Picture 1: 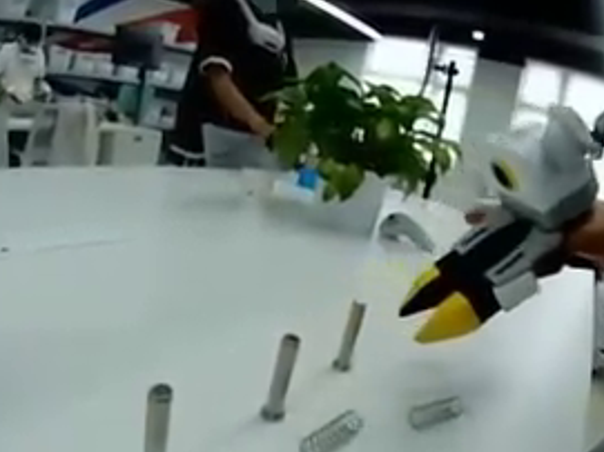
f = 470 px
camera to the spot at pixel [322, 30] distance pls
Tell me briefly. It's 5.90 m away.
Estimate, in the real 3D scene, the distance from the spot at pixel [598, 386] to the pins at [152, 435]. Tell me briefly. Roughly 3.32 m.
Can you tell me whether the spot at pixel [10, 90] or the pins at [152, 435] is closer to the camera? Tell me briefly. The nearer one is the pins at [152, 435].
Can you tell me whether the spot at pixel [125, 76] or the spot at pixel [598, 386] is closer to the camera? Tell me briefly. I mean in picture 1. The spot at pixel [598, 386] is in front.
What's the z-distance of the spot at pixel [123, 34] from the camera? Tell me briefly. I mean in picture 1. Estimated at 3.68 m.
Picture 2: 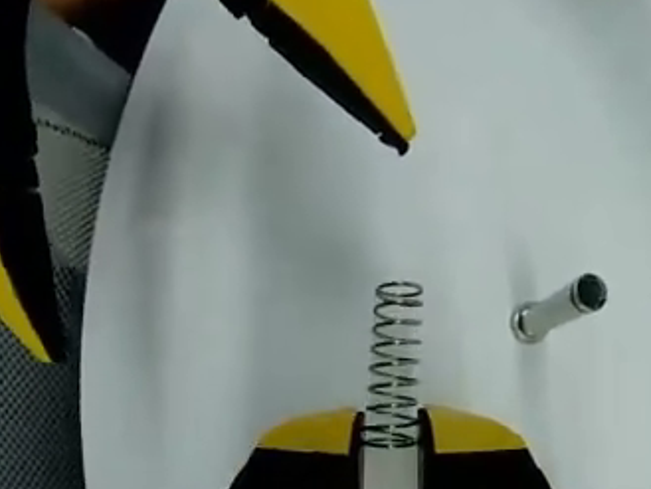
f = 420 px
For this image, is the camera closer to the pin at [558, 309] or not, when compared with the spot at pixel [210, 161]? Yes.
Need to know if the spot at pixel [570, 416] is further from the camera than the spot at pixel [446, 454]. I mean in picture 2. Yes.
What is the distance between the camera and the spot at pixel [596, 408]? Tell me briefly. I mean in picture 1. Close to 2.28 m.
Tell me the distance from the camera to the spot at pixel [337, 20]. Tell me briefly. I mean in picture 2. It's roughly 0.08 m from the lens.
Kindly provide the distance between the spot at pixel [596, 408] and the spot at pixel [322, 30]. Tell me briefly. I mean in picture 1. About 5.35 m, straight-line.
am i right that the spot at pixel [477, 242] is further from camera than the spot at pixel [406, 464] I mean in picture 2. Yes.
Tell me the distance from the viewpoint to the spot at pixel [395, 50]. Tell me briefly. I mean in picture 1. The camera is 5.53 m from the spot at pixel [395, 50].
